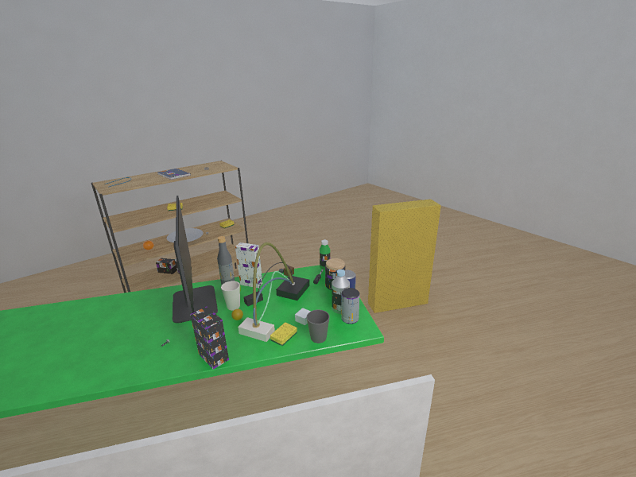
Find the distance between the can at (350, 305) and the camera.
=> 4.3 ft
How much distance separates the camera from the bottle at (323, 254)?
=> 5.5 ft
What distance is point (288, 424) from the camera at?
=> 3.0 ft
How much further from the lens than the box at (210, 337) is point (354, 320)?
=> 0.8 ft
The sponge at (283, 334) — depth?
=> 4.1 ft
